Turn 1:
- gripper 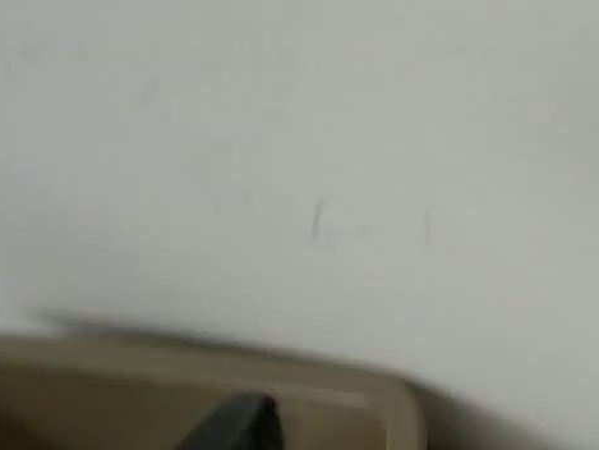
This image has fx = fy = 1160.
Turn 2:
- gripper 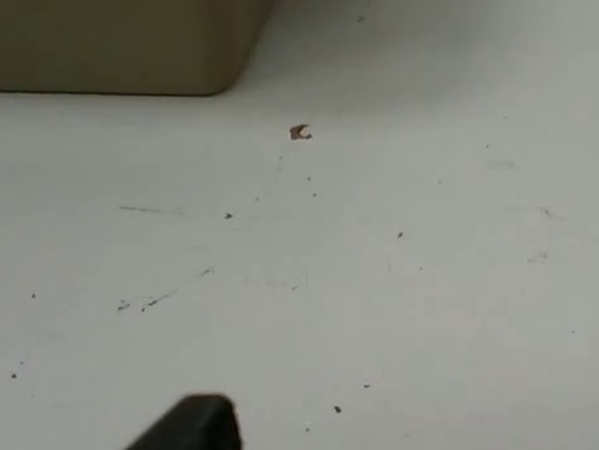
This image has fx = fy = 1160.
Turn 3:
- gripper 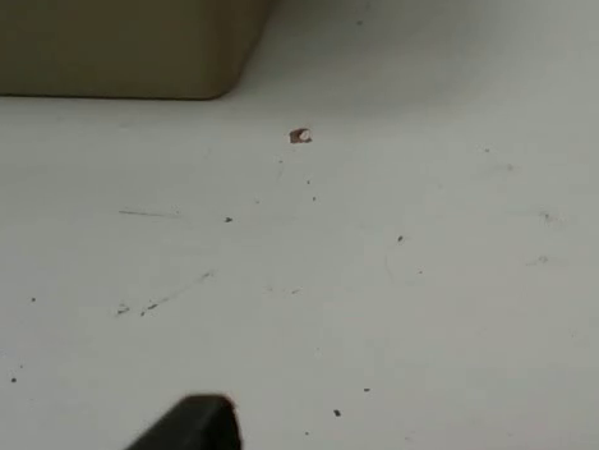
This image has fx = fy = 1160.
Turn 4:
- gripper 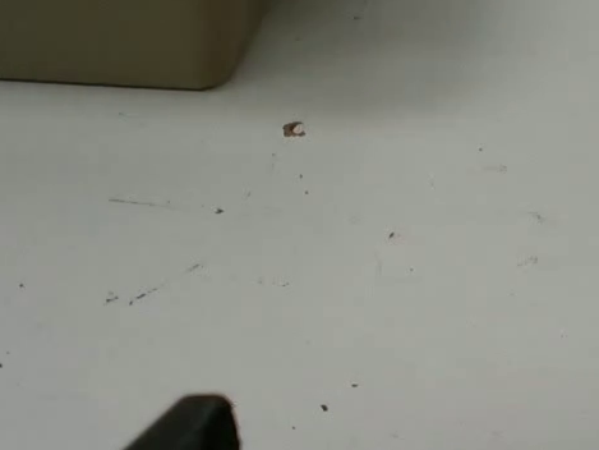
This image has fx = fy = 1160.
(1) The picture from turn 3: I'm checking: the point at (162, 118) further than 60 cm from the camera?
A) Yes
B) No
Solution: B) No
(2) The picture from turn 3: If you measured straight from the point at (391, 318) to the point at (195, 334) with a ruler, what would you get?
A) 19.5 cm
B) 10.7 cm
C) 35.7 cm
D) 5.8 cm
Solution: D) 5.8 cm
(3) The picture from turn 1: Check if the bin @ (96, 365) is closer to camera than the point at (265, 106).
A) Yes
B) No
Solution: B) No
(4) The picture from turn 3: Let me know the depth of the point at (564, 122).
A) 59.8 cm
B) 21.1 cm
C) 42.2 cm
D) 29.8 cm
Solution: C) 42.2 cm
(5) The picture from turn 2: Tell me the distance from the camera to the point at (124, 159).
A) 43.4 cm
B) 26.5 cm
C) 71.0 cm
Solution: A) 43.4 cm
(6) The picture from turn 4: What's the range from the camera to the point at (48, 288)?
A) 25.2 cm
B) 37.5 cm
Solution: B) 37.5 cm
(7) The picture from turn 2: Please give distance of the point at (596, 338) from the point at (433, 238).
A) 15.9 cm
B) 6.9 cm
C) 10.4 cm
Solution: B) 6.9 cm
